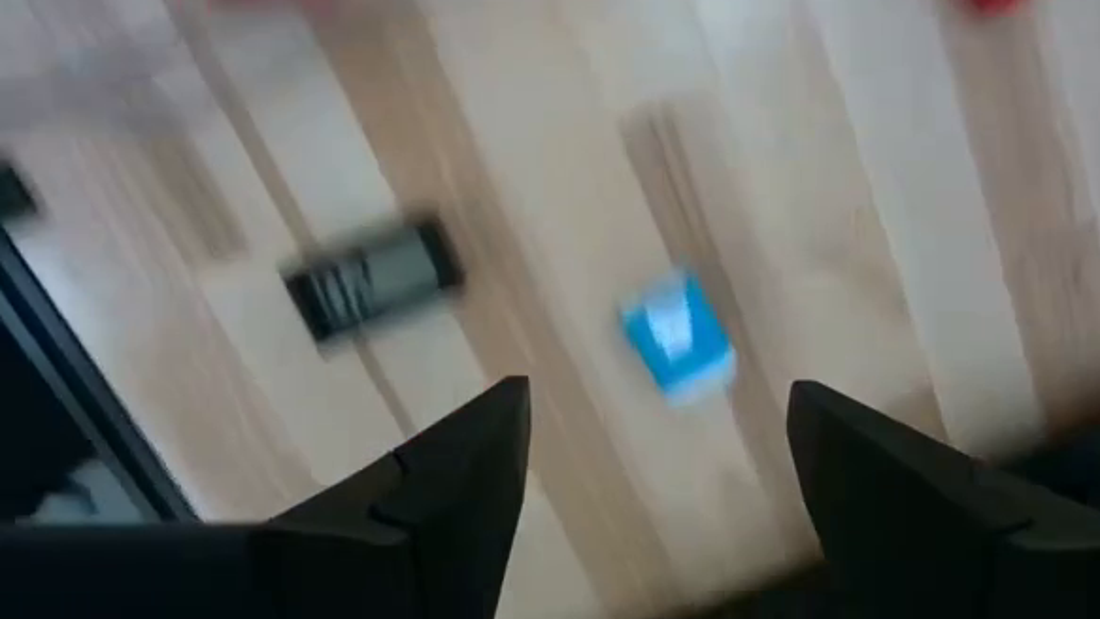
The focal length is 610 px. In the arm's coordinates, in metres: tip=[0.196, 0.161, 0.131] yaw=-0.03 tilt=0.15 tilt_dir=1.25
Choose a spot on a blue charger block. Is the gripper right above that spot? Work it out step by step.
Blue charger block: at (668, 321)
Spot straight below the gripper: (613, 269)
Error right in the picture ≈ 0.018 m
Error up in the picture ≈ -0.014 m
Picture right, in the arm's axes = (cos(yaw), sin(yaw)) = (cos(-0.03), sin(-0.03)) = (1.000, -0.030)
Picture up, in the arm's axes = (-sin(yaw), cos(yaw)) = (0.030, 1.000)
Move = error right × picture right + error up × picture up = 0.018 × (1.000, -0.030) + (-0.014) × (0.030, 1.000) = (0.018, -0.015) m
Goal = tip + move = (0.196, 0.161) + (0.018, -0.015) = (0.214, 0.146) m
Distance to move = √(0.018² + (-0.015)²) = 0.023 m
Lined up (within 0.02 m)? 0.023 ≥ 0.02, so no
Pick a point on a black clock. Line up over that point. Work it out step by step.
Black clock: at (391, 270)
Spot straight below the gripper: (613, 269)
Error right in the picture ≈ -0.087 m
Error up in the picture ≈ 0.002 m
Picture right, in the arm's axes = (cos(yaw), sin(yaw)) = (cos(-0.03), sin(-0.03)) = (1.000, -0.030)
Picture up, in the arm's axes = (-sin(yaw), cos(yaw)) = (0.030, 1.000)
Move = error right × picture right + error up × picture up = -0.087 × (1.000, -0.030) + 0.002 × (0.030, 1.000) = (-0.087, 0.005) m
Goal = tip + move = (0.196, 0.161) + (-0.087, 0.005) = (0.109, 0.166) m
Distance to move = √((-0.087)² + 0.005²) = 0.087 m
Lined up before moving (within 0.02 m)? 0.087 ≥ 0.02, so no
